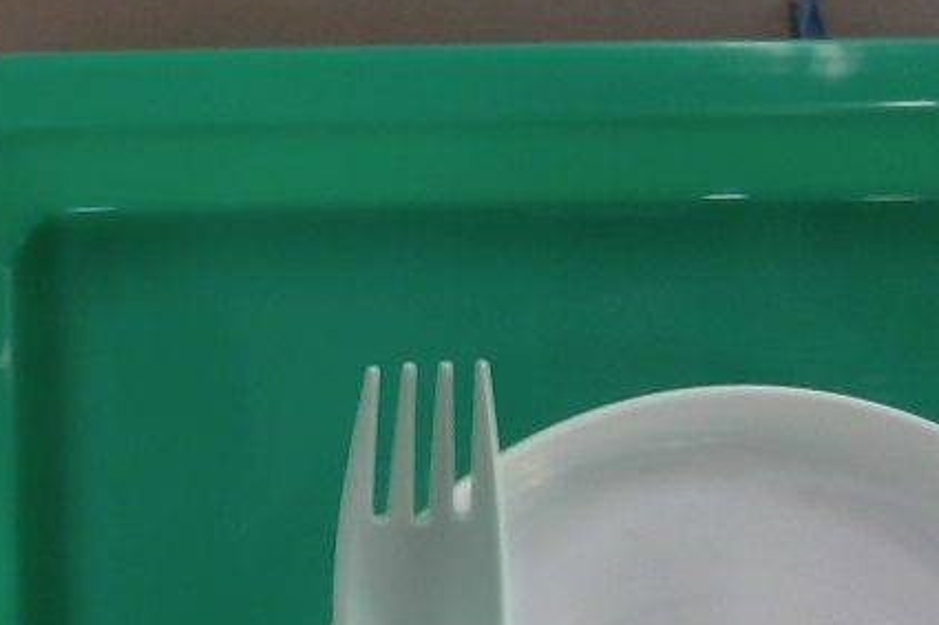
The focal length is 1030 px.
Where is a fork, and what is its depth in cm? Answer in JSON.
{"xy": [423, 535], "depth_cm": 15.0}
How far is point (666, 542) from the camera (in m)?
0.203
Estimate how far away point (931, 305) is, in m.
0.218
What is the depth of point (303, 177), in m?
0.206
